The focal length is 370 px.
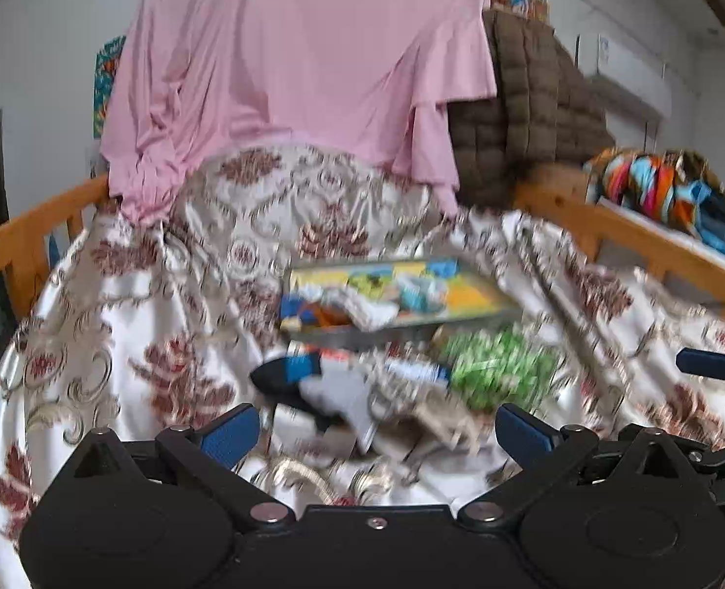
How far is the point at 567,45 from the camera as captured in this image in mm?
1292

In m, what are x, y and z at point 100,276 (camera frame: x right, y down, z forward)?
(-0.374, -0.032, 0.424)

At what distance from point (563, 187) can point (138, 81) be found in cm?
131.3

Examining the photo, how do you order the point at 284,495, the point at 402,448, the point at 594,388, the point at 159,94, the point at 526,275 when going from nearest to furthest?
1. the point at 284,495
2. the point at 402,448
3. the point at 594,388
4. the point at 526,275
5. the point at 159,94

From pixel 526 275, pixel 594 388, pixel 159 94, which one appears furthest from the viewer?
pixel 159 94

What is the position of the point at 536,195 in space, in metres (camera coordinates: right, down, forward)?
(0.456, -0.269, 0.866)

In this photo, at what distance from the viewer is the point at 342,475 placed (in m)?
0.284

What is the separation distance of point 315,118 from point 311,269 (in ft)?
2.175

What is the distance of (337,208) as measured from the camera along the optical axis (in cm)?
80.2

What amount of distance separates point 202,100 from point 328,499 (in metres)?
1.174

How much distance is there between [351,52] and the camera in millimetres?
1055

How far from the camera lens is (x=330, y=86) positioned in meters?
1.087

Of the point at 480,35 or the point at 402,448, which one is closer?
the point at 402,448

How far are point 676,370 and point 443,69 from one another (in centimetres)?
96.1

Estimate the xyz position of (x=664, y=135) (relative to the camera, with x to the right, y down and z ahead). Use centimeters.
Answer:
(203.2, -114.3, 167.7)

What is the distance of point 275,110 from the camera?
40.61 inches

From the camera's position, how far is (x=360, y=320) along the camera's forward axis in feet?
1.481

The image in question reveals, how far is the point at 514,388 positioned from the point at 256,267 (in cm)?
49.9

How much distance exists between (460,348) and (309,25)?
3.805ft

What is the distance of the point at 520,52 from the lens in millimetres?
787

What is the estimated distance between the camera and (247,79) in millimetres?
992

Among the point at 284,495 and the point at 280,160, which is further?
the point at 280,160

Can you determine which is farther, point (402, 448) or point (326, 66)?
point (326, 66)
